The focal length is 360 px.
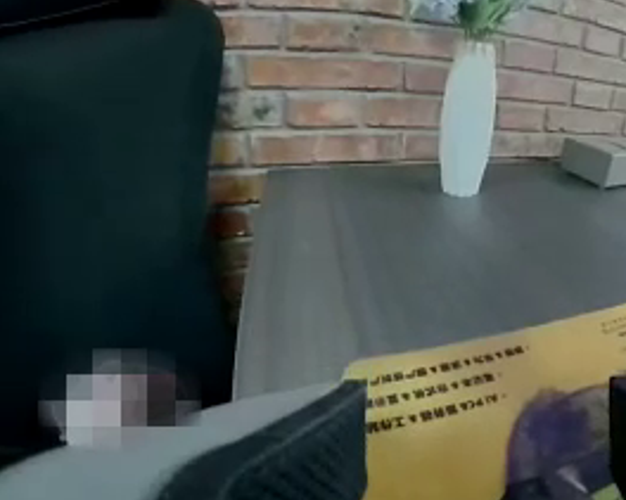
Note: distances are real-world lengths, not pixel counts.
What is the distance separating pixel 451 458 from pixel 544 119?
650 mm

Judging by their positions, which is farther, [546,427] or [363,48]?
[363,48]

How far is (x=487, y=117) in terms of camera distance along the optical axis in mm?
405

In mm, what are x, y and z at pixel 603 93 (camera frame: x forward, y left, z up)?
(526, -576, 336)

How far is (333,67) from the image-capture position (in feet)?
1.716

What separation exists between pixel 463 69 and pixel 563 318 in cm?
32.3

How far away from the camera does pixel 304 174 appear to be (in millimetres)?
568

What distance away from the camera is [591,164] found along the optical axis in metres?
0.460

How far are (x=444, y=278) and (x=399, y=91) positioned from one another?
36.9cm

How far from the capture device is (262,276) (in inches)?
13.52

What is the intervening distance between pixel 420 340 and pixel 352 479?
0.559 ft

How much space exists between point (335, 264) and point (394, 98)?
341 mm

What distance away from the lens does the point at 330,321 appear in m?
0.280

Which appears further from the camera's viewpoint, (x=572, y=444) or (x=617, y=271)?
(x=617, y=271)

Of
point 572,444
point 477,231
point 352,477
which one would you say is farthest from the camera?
point 477,231

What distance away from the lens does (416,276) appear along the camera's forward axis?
1.035 ft

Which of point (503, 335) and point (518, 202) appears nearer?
point (503, 335)

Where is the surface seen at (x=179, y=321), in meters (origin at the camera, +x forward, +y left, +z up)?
(0.524, 0.183, -0.095)

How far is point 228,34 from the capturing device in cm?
50.0

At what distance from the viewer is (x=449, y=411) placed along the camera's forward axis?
0.633ft

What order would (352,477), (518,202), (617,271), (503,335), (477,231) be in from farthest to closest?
(518,202) → (477,231) → (617,271) → (503,335) → (352,477)

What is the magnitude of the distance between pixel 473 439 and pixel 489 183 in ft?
1.412

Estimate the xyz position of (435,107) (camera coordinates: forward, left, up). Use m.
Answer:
(0.553, -0.191, 0.242)
